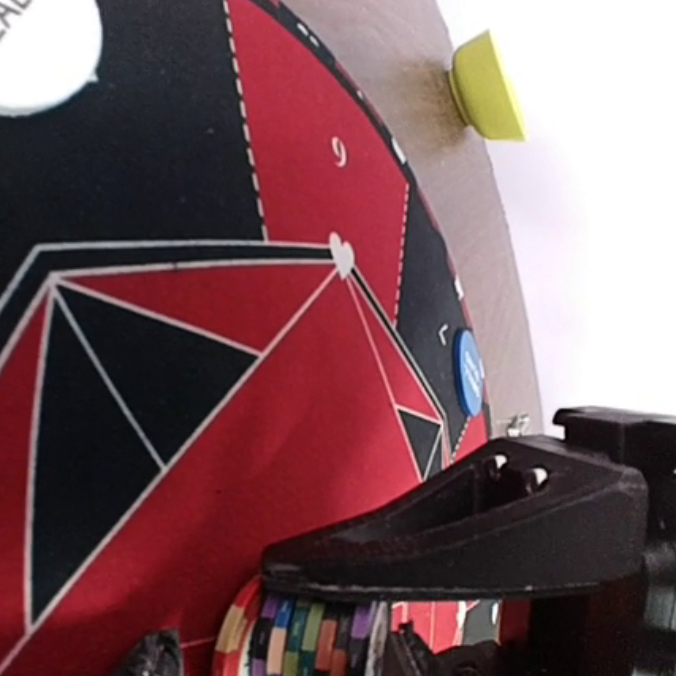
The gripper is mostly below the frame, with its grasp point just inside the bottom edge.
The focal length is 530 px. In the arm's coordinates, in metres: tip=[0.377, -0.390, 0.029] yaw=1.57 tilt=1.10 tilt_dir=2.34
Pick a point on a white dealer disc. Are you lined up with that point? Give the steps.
White dealer disc: at (8, 51)
Where the gripper would land if lowered vertically: (230, 645)
Gap right in the picture: about -0.064 m
Gap up in the picture: about 0.104 m
Picture right, in the arm's axes = (cos(yaw), sin(yaw)) = (cos(1.57), sin(1.57)) = (0.001, 1.000)
Picture up, in the arm's axes = (-sin(yaw), cos(yaw)) = (-1.000, 0.001)
Move = gap right * picture right + gap up * picture up = -0.064 * (0.001, 1.000) + 0.104 * (-1.000, 0.001) = (-0.104, -0.064) m
Target = tip + move = (0.377, -0.390) + (-0.104, -0.064) = (0.273, -0.454) m
Length of the move = sqrt((-0.104)^2 + (-0.064)^2) = 0.122 m
Lined up (within 0.02 m)? 0.122 >= 0.02, so no
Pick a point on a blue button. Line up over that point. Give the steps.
Blue button: at (469, 368)
Where the gripper would land if lowered vertically: (230, 645)
Gap right in the picture: about 0.205 m
Gap up in the picture: about 0.104 m
Picture right, in the arm's axes = (cos(yaw), sin(yaw)) = (cos(1.57), sin(1.57)) = (0.001, 1.000)
Picture up, in the arm's axes = (-sin(yaw), cos(yaw)) = (-1.000, 0.001)
Move = gap right * picture right + gap up * picture up = 0.205 * (0.001, 1.000) + 0.104 * (-1.000, 0.001) = (-0.104, 0.205) m
Target = tip + move = (0.377, -0.390) + (-0.104, 0.205) = (0.273, -0.185) m
Length of the move = sqrt((-0.104)^2 + 0.205^2) = 0.230 m
Already lined up (within 0.02 m)? 0.230 >= 0.02, so no
